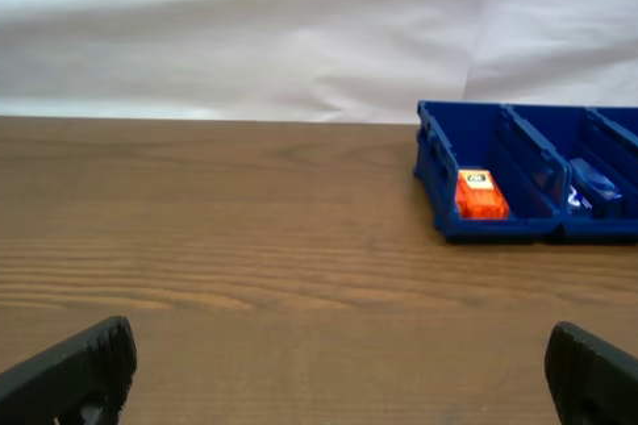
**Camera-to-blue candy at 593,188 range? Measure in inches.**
16.2 inches

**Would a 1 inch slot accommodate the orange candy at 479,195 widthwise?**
Nope

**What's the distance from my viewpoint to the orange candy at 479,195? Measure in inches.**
15.8 inches

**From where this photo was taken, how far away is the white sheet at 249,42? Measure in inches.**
22.3 inches

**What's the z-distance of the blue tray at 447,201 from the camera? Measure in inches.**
15.2 inches

